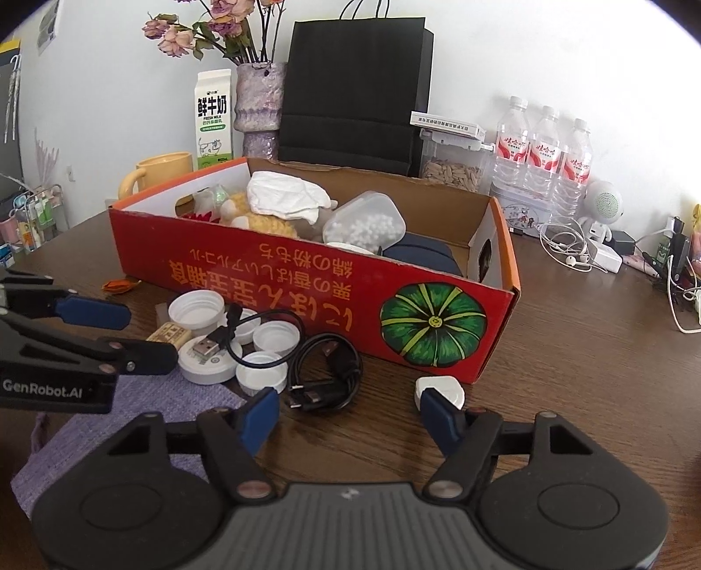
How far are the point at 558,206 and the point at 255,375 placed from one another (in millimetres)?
565

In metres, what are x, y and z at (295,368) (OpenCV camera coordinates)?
(-0.031, 0.029, 0.181)

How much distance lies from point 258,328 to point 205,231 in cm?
7.3

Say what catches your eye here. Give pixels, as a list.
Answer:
- small white case (440,386)

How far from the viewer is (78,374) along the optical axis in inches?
3.31

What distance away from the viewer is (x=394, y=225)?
249 millimetres

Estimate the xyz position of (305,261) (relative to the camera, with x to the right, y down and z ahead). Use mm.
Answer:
(-25, -31, 180)

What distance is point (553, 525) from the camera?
0.039 m

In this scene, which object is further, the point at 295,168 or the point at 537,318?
the point at 295,168

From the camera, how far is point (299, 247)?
175 millimetres

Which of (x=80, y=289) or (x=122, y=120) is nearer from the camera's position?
(x=80, y=289)

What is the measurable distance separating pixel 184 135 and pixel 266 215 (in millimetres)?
759

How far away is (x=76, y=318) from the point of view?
5.56 inches

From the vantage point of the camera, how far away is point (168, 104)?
683 millimetres

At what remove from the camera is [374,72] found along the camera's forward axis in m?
0.420

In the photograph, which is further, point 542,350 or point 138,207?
point 138,207

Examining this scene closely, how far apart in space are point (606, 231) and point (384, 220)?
50.3 centimetres

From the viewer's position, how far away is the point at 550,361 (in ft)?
0.709
